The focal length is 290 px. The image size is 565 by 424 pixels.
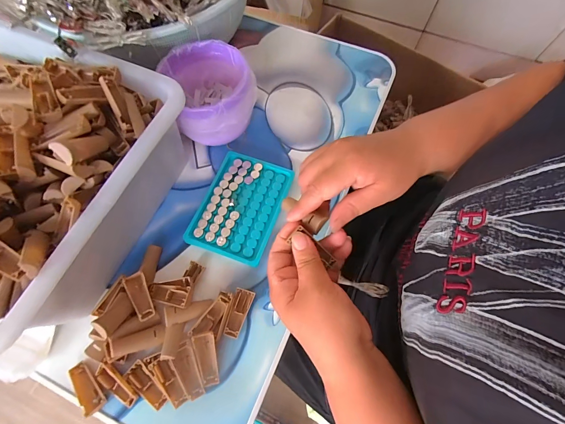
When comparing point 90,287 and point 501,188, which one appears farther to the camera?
point 90,287

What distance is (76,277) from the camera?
30.9cm

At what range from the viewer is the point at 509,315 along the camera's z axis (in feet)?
0.573

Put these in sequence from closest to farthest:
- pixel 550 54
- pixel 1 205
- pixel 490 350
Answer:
1. pixel 490 350
2. pixel 1 205
3. pixel 550 54

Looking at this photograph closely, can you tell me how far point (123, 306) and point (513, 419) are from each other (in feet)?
1.074

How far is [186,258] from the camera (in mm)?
341

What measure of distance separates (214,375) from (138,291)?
0.121 meters

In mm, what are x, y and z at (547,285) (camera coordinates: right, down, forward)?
(157, 44, 171)

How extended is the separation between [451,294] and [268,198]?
222 millimetres

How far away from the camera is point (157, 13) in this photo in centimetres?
32.8

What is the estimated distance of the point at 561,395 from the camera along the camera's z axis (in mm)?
135

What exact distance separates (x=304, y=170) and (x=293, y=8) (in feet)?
3.323

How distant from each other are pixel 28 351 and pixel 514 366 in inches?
16.26

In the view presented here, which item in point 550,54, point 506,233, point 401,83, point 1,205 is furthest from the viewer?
point 550,54

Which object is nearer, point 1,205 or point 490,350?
point 490,350

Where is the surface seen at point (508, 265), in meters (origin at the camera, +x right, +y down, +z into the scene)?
(0.148, 0.035, 0.189)

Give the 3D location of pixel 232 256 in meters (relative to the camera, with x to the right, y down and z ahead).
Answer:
(-0.058, 0.052, 0.332)

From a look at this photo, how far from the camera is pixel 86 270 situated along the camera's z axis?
0.318m

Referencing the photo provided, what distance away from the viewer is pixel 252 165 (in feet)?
1.232

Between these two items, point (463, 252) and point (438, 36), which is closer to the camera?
point (463, 252)

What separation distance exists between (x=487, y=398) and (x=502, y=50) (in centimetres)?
128.8

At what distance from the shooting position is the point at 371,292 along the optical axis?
30.5 cm

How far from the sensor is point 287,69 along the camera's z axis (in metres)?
0.458
